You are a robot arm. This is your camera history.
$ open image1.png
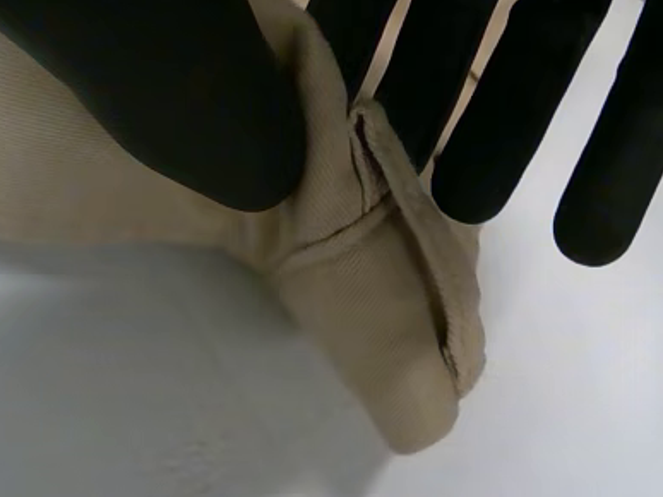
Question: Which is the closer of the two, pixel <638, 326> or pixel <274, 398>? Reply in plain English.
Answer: Between pixel <638, 326> and pixel <274, 398>, the one more in the foreground is pixel <274, 398>.

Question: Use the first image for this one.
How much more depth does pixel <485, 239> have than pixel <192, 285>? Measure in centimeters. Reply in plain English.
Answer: From the camera, pixel <485, 239> is more distant than pixel <192, 285> by 7.4 cm.

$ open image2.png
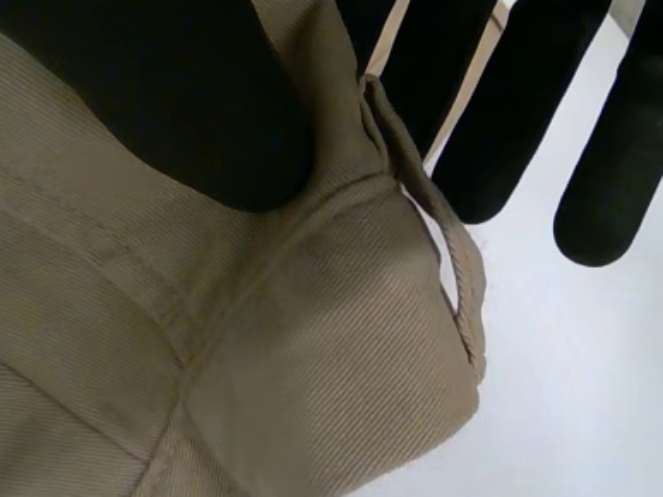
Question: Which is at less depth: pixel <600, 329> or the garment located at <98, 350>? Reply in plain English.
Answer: Depth-wise, of pixel <600, 329> and the garment located at <98, 350>, the nearer is the garment located at <98, 350>.

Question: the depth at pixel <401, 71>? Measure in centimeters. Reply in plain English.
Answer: Pixel <401, 71> appears at a camera distance of 13.8 cm.

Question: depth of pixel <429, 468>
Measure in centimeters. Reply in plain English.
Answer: Pixel <429, 468> lies at roughly 19.2 cm from the camera.

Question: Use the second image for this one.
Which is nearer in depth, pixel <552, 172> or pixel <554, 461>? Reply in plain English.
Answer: Comparing pixel <552, 172> and pixel <554, 461>, the smaller distance from the camera belongs to pixel <554, 461>.

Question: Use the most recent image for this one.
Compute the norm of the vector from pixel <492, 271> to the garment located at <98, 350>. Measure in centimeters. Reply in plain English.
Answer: The actual distance between pixel <492, 271> and the garment located at <98, 350> is close to 16.2 cm.

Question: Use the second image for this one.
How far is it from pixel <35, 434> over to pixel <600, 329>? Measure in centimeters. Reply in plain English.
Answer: A string stretched from pixel <35, 434> to pixel <600, 329> would measure 23.1 cm.

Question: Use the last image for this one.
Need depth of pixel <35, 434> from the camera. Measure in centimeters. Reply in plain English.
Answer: The camera sees pixel <35, 434> at a depth of 12.7 cm.

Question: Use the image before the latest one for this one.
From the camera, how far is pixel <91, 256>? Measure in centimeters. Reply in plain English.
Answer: Pixel <91, 256> is at a depth of 14.9 cm.

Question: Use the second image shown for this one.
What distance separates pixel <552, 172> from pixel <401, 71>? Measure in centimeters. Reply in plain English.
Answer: Measured in 3D, the distance from pixel <552, 172> to pixel <401, 71> is 22.0 cm.

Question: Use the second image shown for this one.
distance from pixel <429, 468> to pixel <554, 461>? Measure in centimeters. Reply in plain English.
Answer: Measured in 3D, the distance from pixel <429, 468> to pixel <554, 461> is 5.9 cm.

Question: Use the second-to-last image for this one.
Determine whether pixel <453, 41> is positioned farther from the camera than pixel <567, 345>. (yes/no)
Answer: No.

